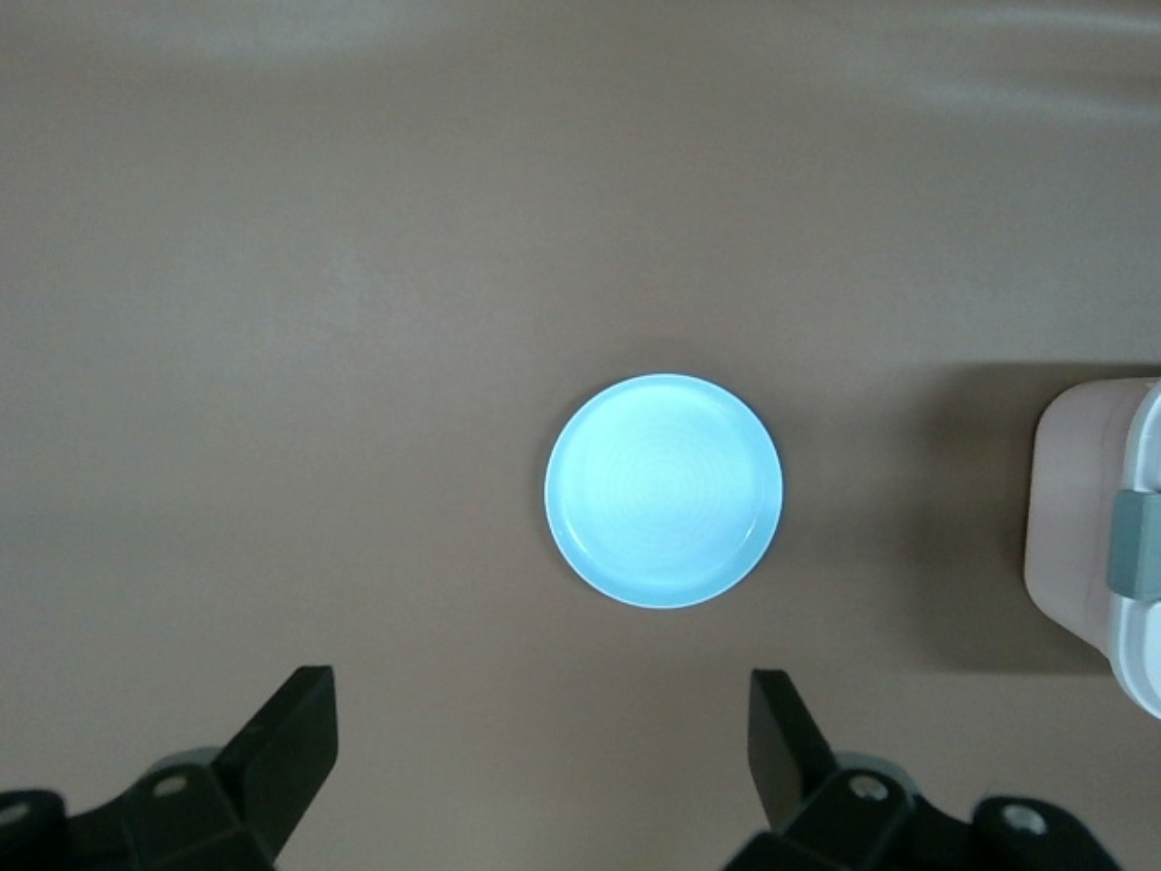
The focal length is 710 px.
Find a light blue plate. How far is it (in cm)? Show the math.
Position in the image: (663, 481)
Edges: (580, 575), (747, 408)
Size in the image = √((747 - 580)² + (575 - 408)²) = 236 px
Physical size ≈ 18.7 cm
Distance = focal length · physical size / size in the image = 710 · 18.7 / 236 = 56.3 cm
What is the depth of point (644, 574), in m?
0.57
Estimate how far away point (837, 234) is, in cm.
54.9
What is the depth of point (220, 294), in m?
0.56
